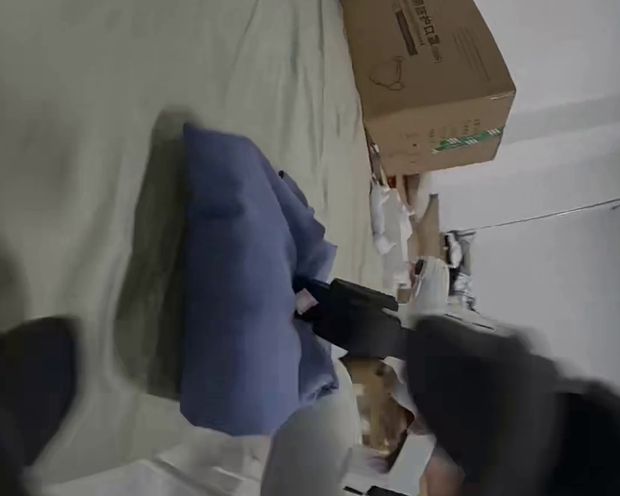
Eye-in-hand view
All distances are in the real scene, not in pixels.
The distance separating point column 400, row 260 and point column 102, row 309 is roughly 93.3 centimeters.
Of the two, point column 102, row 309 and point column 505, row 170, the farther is point column 505, row 170.
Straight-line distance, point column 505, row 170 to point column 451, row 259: 104.9 centimeters.
